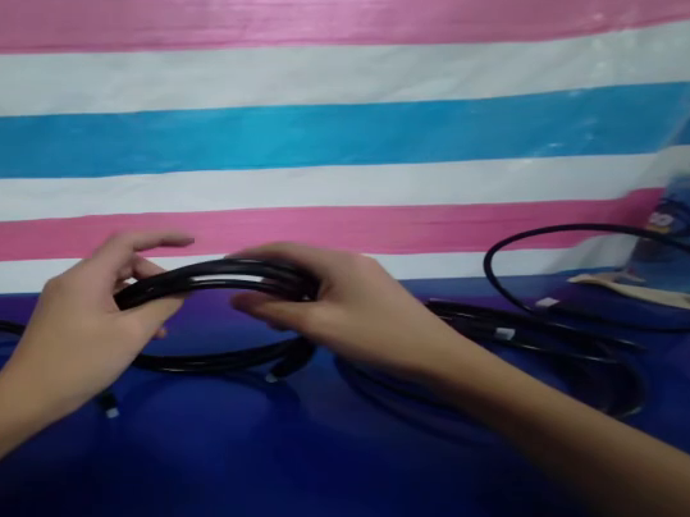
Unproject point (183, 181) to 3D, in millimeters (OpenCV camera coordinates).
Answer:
(-165, -115, 426)

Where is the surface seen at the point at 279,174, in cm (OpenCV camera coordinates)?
(-6.9, -12.0, 46.4)

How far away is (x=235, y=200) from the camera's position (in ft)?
1.507

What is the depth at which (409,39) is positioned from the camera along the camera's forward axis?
45.3 centimetres

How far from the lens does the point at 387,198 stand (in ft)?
1.680

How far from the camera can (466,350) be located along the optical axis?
20.4 centimetres

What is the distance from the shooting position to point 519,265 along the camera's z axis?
629 millimetres

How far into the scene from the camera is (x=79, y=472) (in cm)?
20.8

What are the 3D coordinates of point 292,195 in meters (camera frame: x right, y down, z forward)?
(-0.057, -0.092, 0.474)

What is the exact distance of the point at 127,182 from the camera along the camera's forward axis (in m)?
0.401

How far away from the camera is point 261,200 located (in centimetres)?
46.8

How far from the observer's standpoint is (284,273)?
21.3 centimetres
